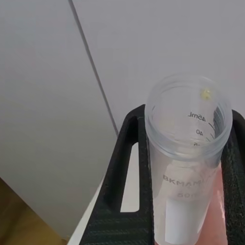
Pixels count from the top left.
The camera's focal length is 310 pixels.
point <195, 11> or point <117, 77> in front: point <195, 11>
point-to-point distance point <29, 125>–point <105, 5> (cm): 29.6
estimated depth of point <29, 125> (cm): 51.9
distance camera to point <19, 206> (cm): 133.7
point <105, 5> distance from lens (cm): 27.8
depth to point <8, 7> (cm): 32.9
